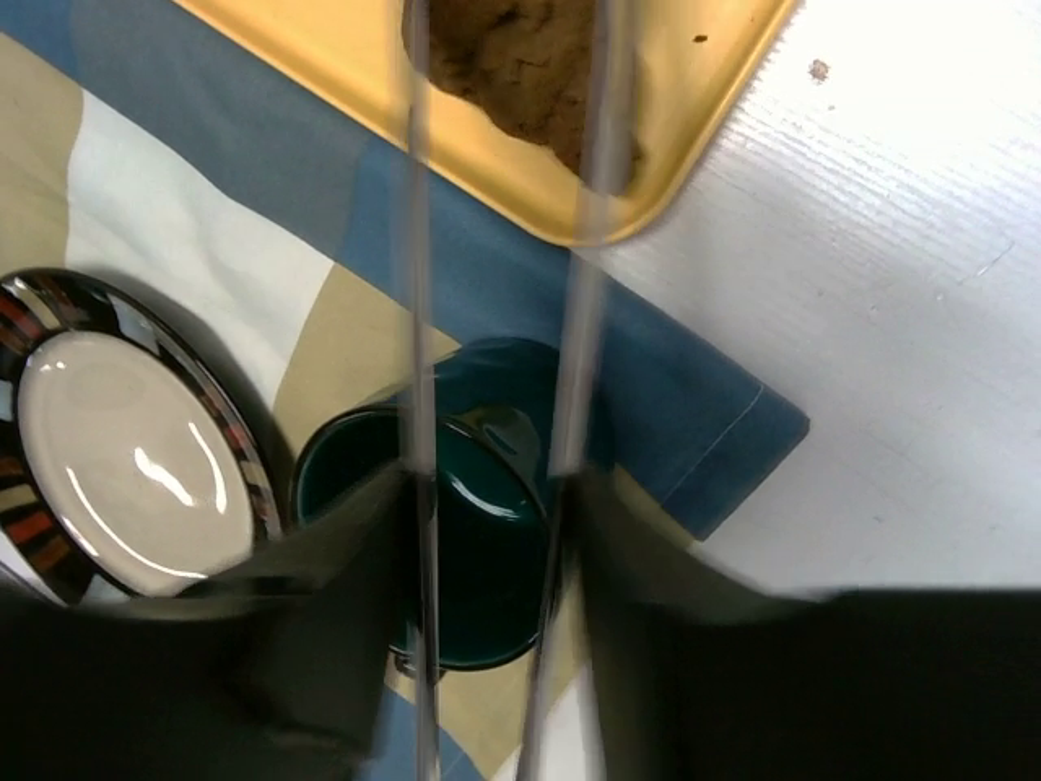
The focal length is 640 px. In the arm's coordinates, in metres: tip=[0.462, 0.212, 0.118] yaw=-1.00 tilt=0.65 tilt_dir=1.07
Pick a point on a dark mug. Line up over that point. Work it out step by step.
Dark mug: at (496, 386)
Going straight down, the gripper lands at: (591, 368)
Error right in the image ≈ -0.020 m
Error up in the image ≈ 0.004 m
Image right, in the arm's axes = (cos(yaw), sin(yaw)) = (cos(-1.00), sin(-1.00)) = (0.540, -0.841)
Image up, in the arm's axes = (-sin(yaw), cos(yaw)) = (0.841, 0.540)
Move = error right × image right + error up × image up = -0.020 × (0.540, -0.841) + 0.004 × (0.841, 0.540) = (-0.007, 0.019) m
Target = tip + move = (0.462, 0.212) + (-0.007, 0.019) = (0.455, 0.231) m
Length of the move = √((-0.007)² + 0.019²) = 0.02025 m
Lined up before moving (within 0.02 m)? 0.02025 ≥ 0.02, so no
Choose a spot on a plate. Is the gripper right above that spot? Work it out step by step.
Plate: at (135, 487)
Going straight down, the gripper lands at: (591, 368)
Error right in the image ≈ -0.250 m
Error up in the image ≈ -0.094 m
Image right, in the arm's axes = (cos(yaw), sin(yaw)) = (cos(-1.00), sin(-1.00)) = (0.540, -0.841)
Image up, in the arm's axes = (-sin(yaw), cos(yaw)) = (0.841, 0.540)
Move = error right × image right + error up × image up = -0.250 × (0.540, -0.841) + (-0.094) × (0.841, 0.540) = (-0.214, 0.159) m
Target = tip + move = (0.462, 0.212) + (-0.214, 0.159) = (0.248, 0.371) m
Length of the move = √((-0.214)² + 0.159²) = 0.267 m
Lined up (within 0.02 m)? 0.267 ≥ 0.02, so no
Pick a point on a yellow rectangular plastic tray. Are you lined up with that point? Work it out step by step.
Yellow rectangular plastic tray: at (337, 47)
Going straight down, the gripper lands at: (591, 368)
Error right in the image ≈ -0.098 m
Error up in the image ≈ 0.110 m
Image right, in the arm's axes = (cos(yaw), sin(yaw)) = (cos(-1.00), sin(-1.00)) = (0.540, -0.841)
Image up, in the arm's axes = (-sin(yaw), cos(yaw)) = (0.841, 0.540)
Move = error right × image right + error up × image up = -0.098 × (0.540, -0.841) + 0.110 × (0.841, 0.540) = (0.040, 0.142) m
Target = tip + move = (0.462, 0.212) + (0.040, 0.142) = (0.502, 0.354) m
Length of the move = √(0.040² + 0.142²) = 0.148 m
Lined up (within 0.02 m)? 0.148 ≥ 0.02, so no
